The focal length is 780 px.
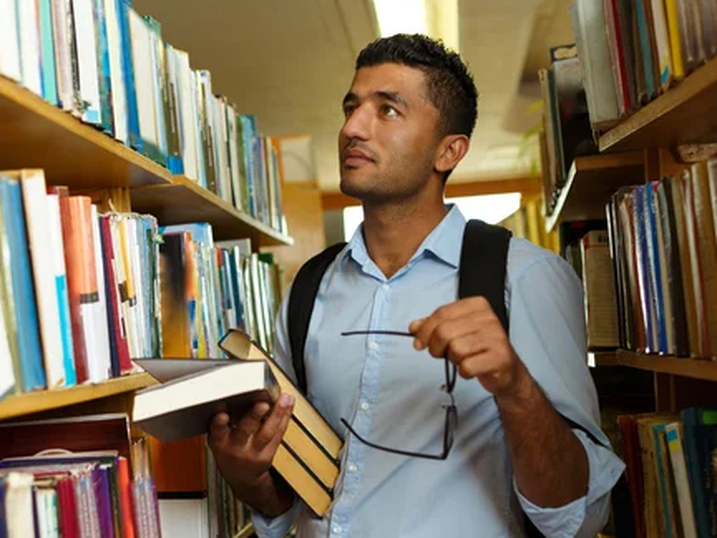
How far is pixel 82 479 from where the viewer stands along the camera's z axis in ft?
3.33

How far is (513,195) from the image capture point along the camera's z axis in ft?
26.9

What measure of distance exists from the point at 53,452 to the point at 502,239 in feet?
2.72

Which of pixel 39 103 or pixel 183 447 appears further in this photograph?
pixel 183 447

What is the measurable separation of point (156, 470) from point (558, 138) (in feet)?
4.27

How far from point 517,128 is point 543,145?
11.1ft

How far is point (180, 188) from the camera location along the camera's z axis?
5.13ft

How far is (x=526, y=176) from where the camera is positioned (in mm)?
7970

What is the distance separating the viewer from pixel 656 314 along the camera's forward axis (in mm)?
1257

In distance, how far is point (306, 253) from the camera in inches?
144

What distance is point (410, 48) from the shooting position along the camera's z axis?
1616 millimetres

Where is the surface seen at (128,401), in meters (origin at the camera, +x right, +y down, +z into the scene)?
(-0.39, 0.22, 1.31)

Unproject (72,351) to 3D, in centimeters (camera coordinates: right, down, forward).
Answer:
(-37, 11, 100)

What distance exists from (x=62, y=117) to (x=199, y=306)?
28.2 inches

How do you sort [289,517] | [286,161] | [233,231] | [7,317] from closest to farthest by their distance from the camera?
[7,317] → [289,517] → [233,231] → [286,161]

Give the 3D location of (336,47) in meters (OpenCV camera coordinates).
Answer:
(-0.12, -1.15, 4.04)

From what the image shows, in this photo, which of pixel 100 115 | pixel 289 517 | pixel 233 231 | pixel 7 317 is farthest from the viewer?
pixel 233 231

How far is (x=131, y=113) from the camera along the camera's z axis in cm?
139

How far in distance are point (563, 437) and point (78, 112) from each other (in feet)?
2.78

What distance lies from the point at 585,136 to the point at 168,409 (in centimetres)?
139

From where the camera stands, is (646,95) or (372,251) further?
(372,251)

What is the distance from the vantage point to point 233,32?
374 centimetres
